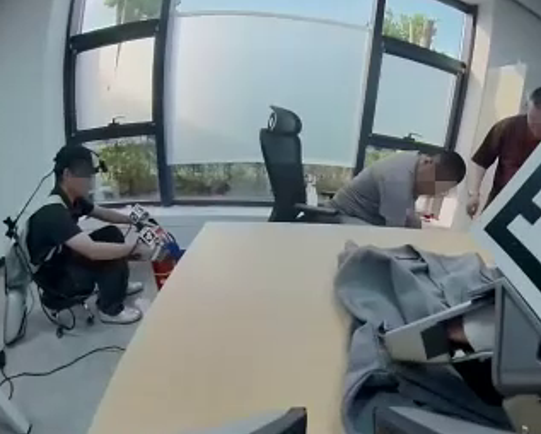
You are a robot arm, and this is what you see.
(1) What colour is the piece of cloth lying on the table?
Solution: The cloth on the table is grey.
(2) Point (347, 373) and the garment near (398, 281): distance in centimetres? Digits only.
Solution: 14.3
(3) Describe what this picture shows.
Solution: The picture shows a bright room with large windows, where people are gathered around a light wooden table with a piece of cloth on it and part of a gripper in view.
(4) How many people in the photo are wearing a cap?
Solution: One person is wearing a cap.
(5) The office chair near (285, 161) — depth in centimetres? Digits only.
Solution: 158.4
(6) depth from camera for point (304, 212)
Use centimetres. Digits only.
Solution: 138.5
